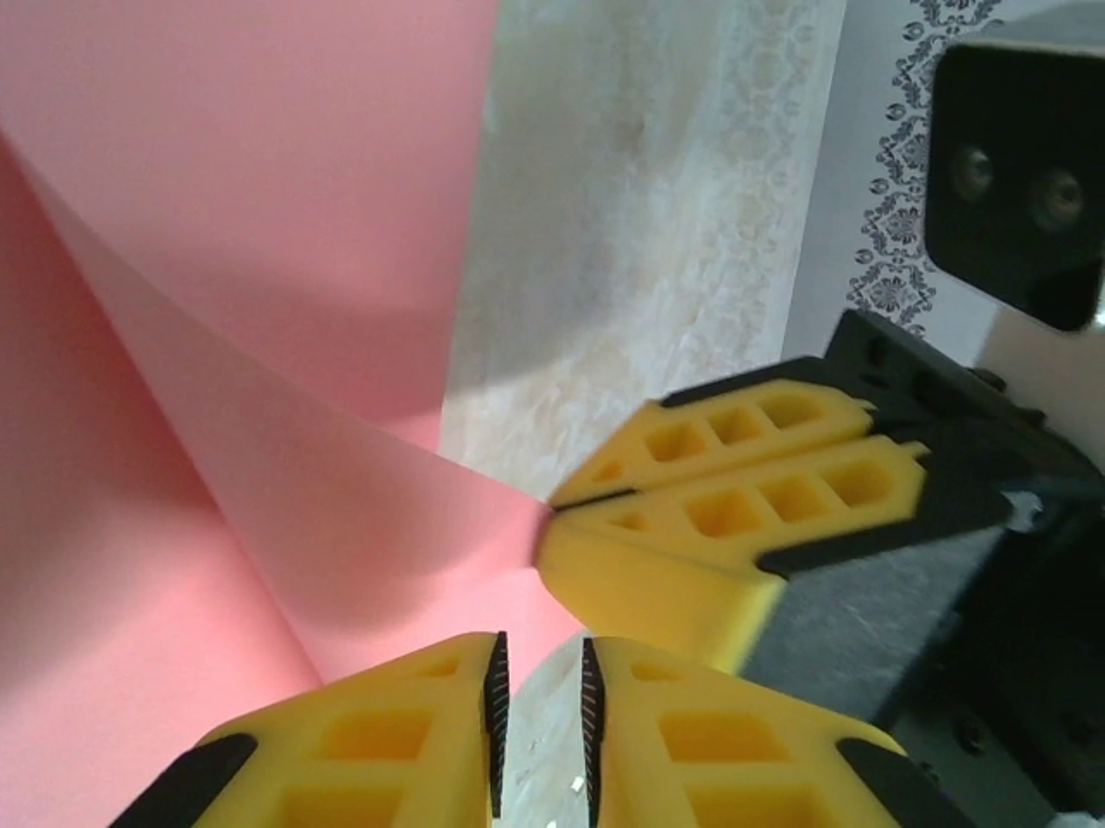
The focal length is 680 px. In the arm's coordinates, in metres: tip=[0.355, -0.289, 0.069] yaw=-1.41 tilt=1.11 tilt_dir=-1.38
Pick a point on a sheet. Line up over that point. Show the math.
Sheet: pixel (261, 259)
Where the gripper would land: (289, 568)
Offset right in the picture ~ 0.007 m, ignoring height (the point only appears left of the landing spot because of the viewpoint)
Offset up in the picture ~ 0.050 m
Picture right, in the arm's axes = (cos(yaw), sin(yaw)) = (cos(-1.41), sin(-1.41)) = (0.160, -0.987)
Picture up, in the arm's axes = (-sin(yaw), cos(yaw)) = (0.987, 0.160)
Move = offset right * picture right + offset up * picture up = 0.007 * (0.160, -0.987) + 0.050 * (0.987, 0.160) = (0.050, 0.001) m
New position = tip + move = (0.355, -0.289) + (0.050, 0.001) = (0.405, -0.288) m
Distance to move = sqrt(0.050**2 + 0.001**2) = 0.050 m
Lined up to begin with (within 0.02 m)? 0.050 >= 0.02, so no
